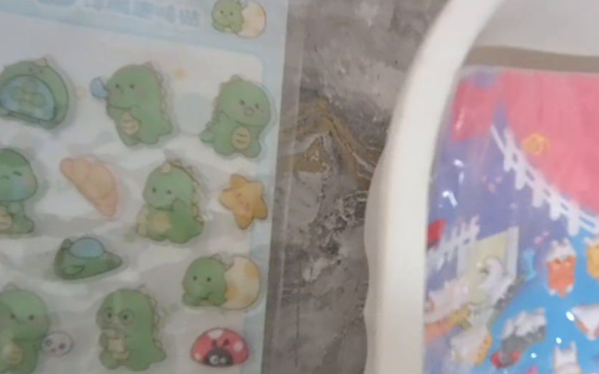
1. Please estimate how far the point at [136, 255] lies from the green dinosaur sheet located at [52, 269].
0.018 m
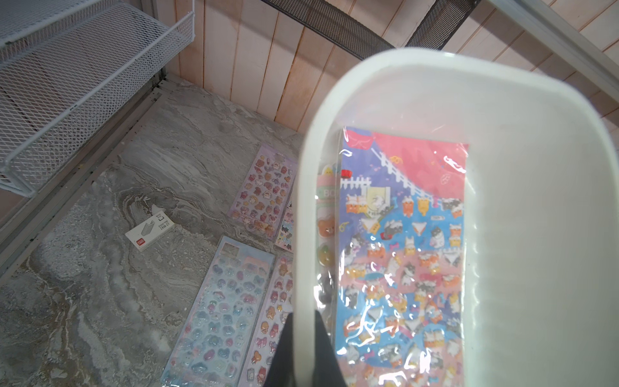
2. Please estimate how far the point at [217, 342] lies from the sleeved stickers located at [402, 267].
0.288 m
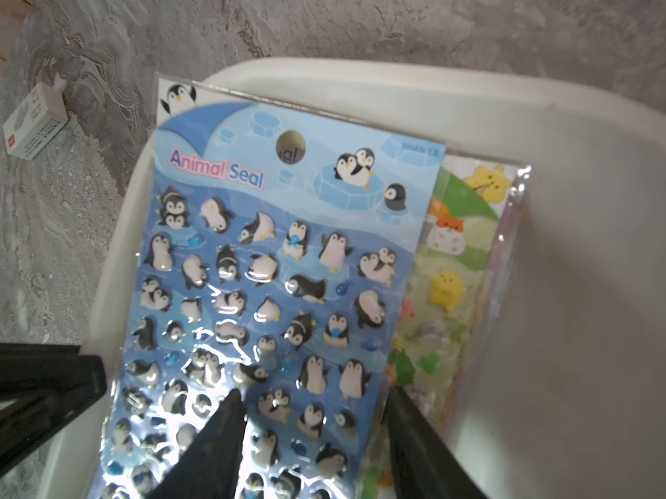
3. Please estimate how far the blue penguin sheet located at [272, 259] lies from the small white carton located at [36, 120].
0.274 m
